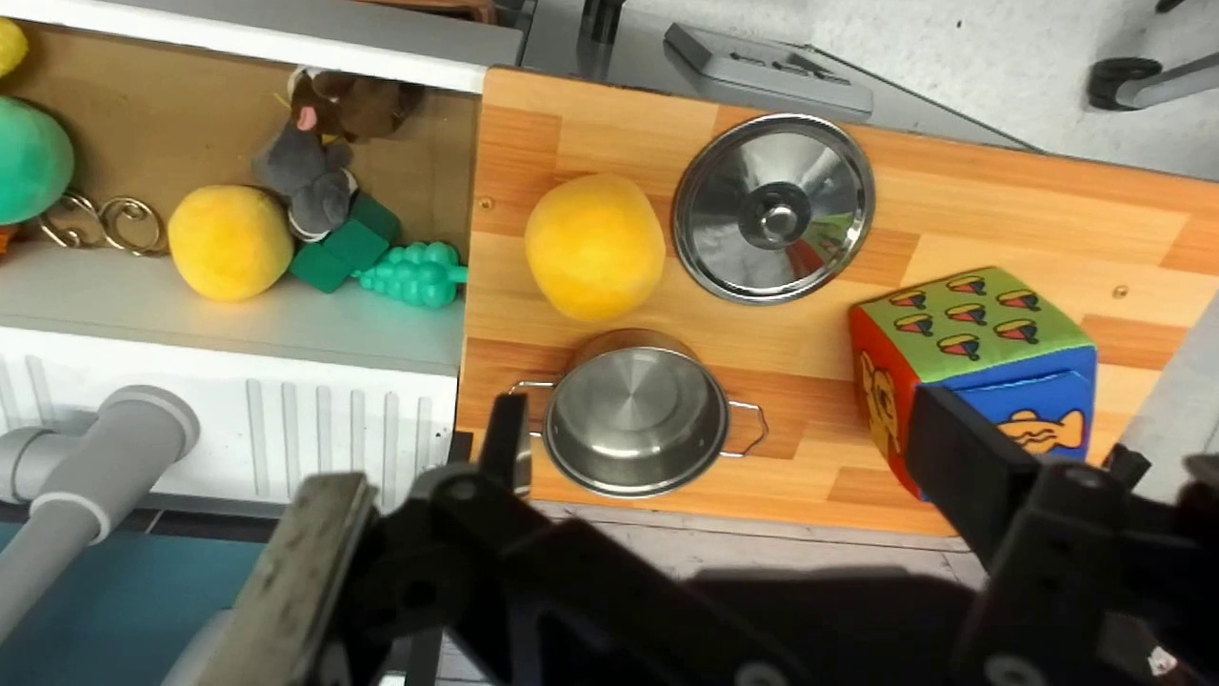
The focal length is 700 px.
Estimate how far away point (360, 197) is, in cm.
42.9
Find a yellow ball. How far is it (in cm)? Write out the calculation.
Location: (230, 242)
Endpoints: (213, 185), (250, 298)
Size in the image = sqrt((250 - 213)^2 + (298 - 185)^2) = 119 px
Physical size: about 6.6 cm
Distance from the camera = focal length * physical size / size in the image = 700 * 6.6 / 119 = 38.8 cm
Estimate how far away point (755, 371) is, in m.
0.388
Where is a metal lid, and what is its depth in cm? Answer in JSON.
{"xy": [775, 210], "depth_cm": 32.9}
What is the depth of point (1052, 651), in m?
0.069
